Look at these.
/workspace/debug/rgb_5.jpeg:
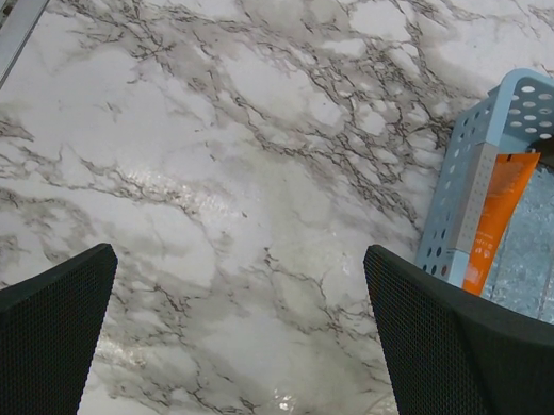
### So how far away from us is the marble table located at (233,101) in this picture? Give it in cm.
35.2 cm

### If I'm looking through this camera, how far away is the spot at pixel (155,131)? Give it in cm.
33.7 cm

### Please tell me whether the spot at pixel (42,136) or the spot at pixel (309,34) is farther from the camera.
the spot at pixel (309,34)

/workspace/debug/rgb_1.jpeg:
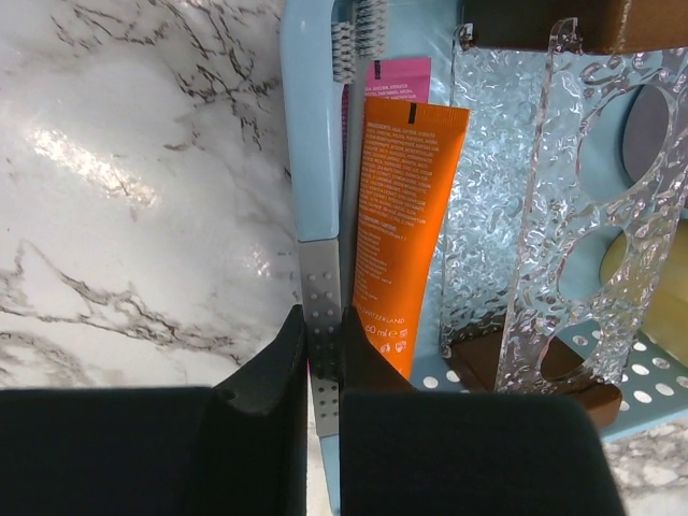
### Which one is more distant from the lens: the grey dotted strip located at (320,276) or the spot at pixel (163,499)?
the grey dotted strip located at (320,276)

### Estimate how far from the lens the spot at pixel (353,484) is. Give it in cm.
3.0 cm

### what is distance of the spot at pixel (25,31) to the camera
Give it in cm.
14.2 cm

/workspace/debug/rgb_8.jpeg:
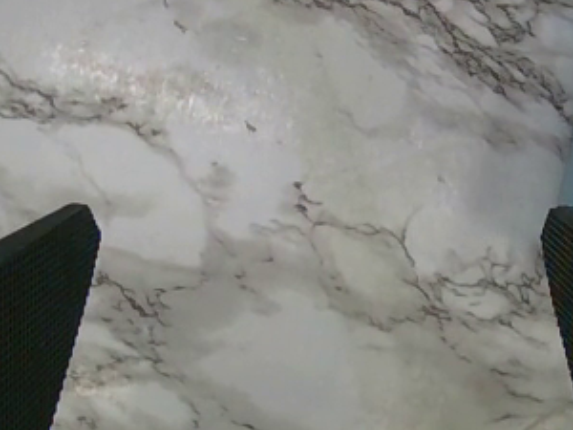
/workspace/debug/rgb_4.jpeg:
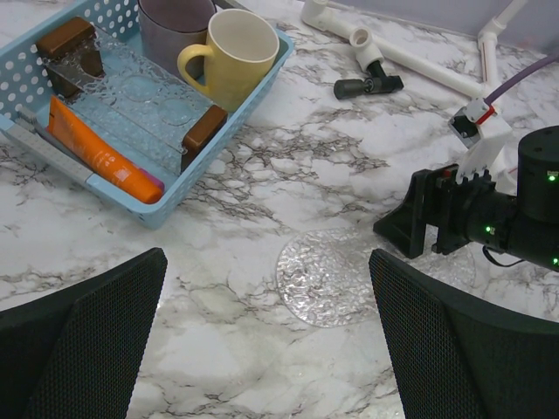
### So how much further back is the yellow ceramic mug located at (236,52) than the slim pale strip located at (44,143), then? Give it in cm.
10.3 cm

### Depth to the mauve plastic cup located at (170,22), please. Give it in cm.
38.3 cm

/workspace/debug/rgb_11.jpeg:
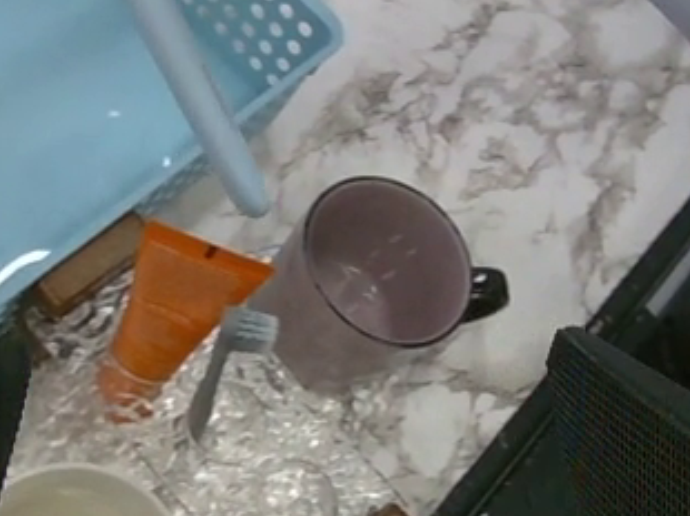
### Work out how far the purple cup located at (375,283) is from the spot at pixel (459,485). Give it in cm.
12.0 cm

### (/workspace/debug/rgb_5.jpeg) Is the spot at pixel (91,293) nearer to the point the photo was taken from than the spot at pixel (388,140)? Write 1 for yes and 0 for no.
1

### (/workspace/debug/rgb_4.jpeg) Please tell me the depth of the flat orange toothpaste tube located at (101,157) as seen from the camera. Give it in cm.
33.3 cm

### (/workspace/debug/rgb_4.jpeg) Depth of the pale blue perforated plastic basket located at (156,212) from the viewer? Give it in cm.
31.0 cm

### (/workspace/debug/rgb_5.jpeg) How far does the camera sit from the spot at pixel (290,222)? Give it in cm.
34.9 cm

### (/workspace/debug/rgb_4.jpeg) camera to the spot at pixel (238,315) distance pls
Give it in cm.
37.0 cm

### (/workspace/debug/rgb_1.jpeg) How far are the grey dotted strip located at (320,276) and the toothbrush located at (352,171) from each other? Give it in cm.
6.5 cm

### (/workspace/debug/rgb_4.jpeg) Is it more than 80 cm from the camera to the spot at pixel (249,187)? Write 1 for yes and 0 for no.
0

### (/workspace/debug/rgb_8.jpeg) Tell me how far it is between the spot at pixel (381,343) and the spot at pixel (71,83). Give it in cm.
17.7 cm

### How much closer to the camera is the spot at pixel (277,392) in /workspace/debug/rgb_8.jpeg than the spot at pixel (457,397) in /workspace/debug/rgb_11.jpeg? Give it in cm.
16.5 cm

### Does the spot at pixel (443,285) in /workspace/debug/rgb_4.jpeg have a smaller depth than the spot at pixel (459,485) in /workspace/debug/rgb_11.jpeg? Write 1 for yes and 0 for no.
1

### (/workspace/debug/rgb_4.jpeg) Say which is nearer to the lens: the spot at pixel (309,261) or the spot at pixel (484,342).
the spot at pixel (484,342)

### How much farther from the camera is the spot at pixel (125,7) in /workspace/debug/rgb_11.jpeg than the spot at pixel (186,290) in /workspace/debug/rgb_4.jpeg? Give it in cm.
15.9 cm

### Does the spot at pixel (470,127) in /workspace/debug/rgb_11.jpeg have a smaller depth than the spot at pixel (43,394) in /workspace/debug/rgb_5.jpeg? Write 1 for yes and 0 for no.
0

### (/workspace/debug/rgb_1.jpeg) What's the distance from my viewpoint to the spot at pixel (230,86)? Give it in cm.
16.7 cm

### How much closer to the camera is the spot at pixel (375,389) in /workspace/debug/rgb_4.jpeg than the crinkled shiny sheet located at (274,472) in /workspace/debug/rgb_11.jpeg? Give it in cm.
5.8 cm

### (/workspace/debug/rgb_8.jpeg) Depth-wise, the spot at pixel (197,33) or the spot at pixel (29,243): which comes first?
the spot at pixel (29,243)

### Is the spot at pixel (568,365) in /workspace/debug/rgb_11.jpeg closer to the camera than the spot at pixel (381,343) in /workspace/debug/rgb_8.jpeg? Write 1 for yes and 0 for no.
1

